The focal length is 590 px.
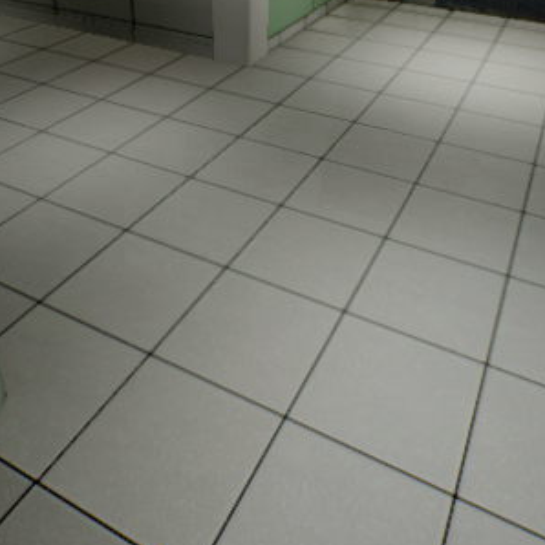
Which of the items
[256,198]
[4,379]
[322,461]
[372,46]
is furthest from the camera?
[372,46]

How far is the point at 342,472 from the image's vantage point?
5.75ft

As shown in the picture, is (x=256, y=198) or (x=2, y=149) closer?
(x=256, y=198)

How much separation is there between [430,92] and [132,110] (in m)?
1.95

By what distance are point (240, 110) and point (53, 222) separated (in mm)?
1420

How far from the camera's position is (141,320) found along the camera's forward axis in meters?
2.14

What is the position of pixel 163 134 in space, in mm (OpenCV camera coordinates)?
(-620, -793, 3203)

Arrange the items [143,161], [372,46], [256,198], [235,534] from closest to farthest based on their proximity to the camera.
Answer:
[235,534] < [256,198] < [143,161] < [372,46]

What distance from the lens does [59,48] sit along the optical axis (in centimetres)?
420

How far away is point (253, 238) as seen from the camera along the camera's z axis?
2.52 meters

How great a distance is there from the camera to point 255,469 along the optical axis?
1747mm

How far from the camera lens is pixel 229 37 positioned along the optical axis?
3.94 m

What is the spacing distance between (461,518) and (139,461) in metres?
0.87

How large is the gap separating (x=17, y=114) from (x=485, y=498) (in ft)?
10.0

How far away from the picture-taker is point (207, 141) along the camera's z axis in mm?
3156

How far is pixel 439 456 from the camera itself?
5.91ft

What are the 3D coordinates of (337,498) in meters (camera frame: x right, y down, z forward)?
(0.17, 0.57, 1.70)

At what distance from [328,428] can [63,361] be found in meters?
0.88

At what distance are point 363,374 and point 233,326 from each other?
47 centimetres

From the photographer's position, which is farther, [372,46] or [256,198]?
[372,46]

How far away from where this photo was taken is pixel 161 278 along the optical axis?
7.57 ft

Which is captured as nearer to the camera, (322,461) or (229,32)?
(322,461)

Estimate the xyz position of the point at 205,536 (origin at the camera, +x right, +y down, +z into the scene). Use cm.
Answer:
(-17, 64, 161)
